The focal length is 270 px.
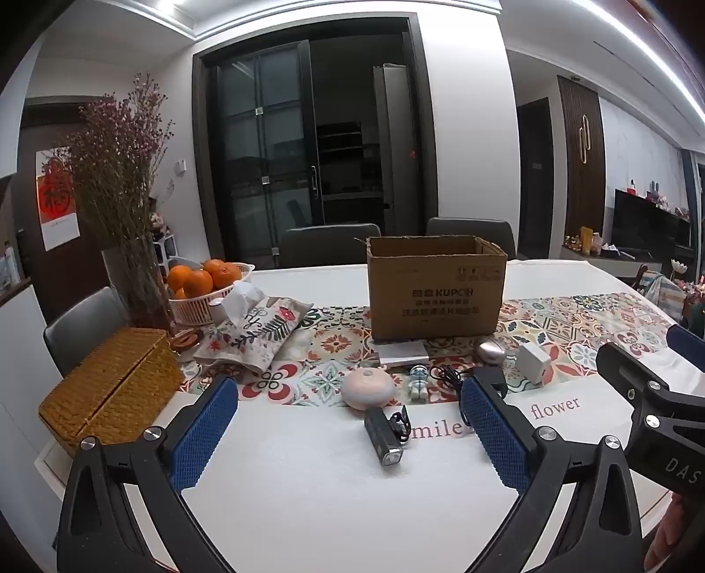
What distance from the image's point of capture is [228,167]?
1.571 metres

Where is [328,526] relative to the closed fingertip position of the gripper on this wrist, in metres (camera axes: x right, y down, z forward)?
(-0.020, 0.179, 0.059)

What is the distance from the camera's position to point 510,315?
49.6cm

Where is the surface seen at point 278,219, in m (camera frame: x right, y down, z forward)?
(-0.481, -0.543, 1.729)

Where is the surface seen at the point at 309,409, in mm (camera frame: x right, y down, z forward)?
(-54, 145, 335)

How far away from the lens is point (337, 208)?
281.0cm

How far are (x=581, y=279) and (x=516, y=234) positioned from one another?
1056 mm

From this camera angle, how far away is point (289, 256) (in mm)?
932

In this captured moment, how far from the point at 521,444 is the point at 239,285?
0.455m

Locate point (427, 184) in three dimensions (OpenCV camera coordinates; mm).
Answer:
(465, -689, 1469)

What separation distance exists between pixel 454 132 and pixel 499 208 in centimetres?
56.0

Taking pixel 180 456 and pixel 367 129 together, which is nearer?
pixel 180 456

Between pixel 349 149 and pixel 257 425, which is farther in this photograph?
pixel 349 149

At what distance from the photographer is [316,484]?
0.235 meters

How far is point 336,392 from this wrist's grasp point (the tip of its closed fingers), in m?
0.252

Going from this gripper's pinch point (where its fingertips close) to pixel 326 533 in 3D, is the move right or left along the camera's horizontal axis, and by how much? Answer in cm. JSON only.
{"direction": "left", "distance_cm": 2.2}

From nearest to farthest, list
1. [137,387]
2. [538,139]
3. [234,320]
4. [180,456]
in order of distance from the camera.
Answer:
[180,456], [137,387], [234,320], [538,139]

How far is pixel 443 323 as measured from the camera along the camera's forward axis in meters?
0.437

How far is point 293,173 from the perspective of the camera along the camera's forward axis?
1580 mm

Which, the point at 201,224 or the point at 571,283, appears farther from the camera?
the point at 201,224

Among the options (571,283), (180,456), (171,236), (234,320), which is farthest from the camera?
(171,236)

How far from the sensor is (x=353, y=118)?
234.1cm

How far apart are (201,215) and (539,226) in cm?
359.0

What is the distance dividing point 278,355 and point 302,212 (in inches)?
56.13

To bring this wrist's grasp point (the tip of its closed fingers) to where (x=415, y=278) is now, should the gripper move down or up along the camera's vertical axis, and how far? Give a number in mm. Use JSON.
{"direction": "up", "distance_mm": 67}

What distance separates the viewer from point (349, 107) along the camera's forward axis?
7.490 ft
